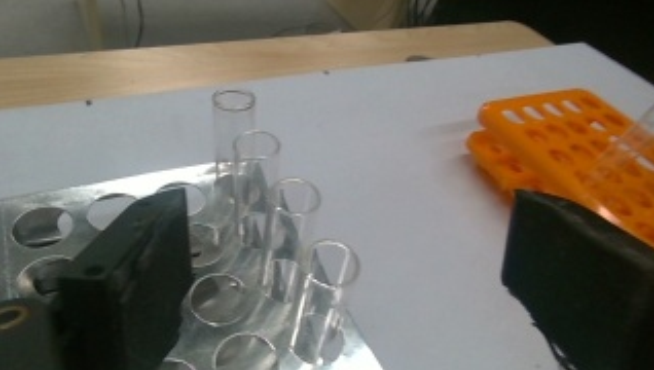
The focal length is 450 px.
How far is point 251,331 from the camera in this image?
5.33 inches

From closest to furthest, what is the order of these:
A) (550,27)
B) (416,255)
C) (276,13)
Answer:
(416,255), (550,27), (276,13)

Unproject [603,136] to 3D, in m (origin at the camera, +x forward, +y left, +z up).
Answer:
(0.332, -0.198, 0.034)

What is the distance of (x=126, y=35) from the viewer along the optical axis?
5.224 ft

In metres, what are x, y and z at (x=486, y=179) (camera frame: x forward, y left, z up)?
(0.345, -0.120, 0.003)

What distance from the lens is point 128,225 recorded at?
7.7cm

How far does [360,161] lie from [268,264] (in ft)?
0.60

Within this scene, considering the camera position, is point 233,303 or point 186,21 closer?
point 233,303

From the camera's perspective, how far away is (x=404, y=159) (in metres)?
0.34

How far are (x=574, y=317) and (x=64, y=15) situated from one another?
2.06 metres

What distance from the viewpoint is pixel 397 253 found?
0.27m

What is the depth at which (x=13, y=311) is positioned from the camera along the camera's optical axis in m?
0.06

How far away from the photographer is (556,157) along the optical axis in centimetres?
30.7

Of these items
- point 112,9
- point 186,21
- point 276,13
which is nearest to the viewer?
point 112,9

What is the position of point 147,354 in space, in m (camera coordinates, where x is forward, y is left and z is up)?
(0.070, 0.029, -0.028)

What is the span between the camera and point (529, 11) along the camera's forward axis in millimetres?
1362

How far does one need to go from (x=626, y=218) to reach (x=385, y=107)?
0.636 ft

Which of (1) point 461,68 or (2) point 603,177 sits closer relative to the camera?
(2) point 603,177

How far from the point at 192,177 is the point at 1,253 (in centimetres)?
7.0

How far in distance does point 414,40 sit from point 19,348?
0.56 meters

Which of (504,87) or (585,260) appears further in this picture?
(504,87)

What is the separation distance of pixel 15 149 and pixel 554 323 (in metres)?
0.30

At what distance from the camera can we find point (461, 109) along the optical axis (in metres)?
0.41
